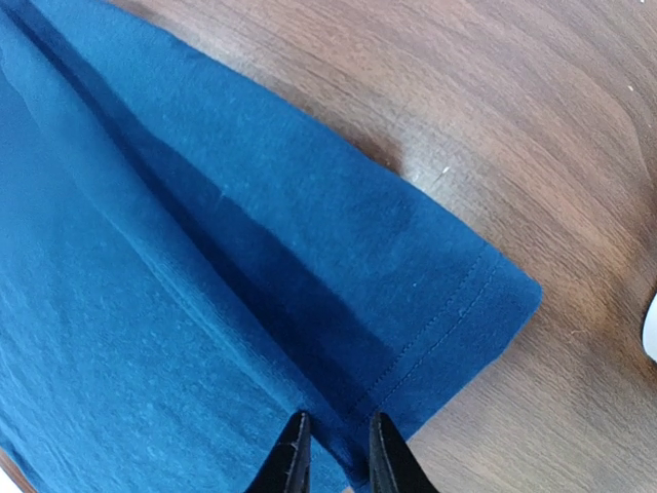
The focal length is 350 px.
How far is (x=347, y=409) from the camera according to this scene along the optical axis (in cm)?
11.1

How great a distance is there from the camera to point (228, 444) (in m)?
0.126

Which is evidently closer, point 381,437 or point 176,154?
point 381,437

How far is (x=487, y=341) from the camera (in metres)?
0.102

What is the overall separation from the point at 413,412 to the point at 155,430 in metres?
0.115

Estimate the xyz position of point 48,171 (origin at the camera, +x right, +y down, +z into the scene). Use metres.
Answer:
(-0.128, -0.033, 0.118)

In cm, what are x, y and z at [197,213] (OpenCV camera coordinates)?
(-4.6, -1.1, 11.3)

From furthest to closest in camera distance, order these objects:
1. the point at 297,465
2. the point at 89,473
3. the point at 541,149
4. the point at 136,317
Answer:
the point at 89,473 > the point at 136,317 > the point at 541,149 > the point at 297,465

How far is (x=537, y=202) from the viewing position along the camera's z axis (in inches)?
4.13

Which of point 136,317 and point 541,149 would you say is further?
point 136,317

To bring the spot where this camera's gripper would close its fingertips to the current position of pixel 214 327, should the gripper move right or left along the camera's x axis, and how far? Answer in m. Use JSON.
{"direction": "left", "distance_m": 0.043}

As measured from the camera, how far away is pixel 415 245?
10.4 cm

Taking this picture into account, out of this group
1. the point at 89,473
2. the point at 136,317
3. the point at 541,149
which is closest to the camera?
the point at 541,149

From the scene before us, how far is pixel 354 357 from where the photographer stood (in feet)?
0.363

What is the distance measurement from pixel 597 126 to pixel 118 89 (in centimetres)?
18.4

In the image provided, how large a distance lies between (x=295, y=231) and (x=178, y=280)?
0.150 feet

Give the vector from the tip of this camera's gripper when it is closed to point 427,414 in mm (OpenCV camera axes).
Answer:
(31, 5, 18)

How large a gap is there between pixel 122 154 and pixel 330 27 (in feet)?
0.293

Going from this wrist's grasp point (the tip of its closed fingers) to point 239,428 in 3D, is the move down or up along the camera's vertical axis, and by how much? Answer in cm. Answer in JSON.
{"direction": "down", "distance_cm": 2.0}

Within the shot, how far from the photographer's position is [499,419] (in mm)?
116

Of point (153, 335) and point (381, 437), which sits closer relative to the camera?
point (381, 437)

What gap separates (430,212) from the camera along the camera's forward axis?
0.102 m

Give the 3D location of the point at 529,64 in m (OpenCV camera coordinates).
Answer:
(0.069, -0.064, 0.098)

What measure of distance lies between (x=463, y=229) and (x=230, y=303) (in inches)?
3.10

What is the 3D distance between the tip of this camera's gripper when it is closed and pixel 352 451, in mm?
16

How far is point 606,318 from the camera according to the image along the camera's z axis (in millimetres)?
107

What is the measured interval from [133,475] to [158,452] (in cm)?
3.5
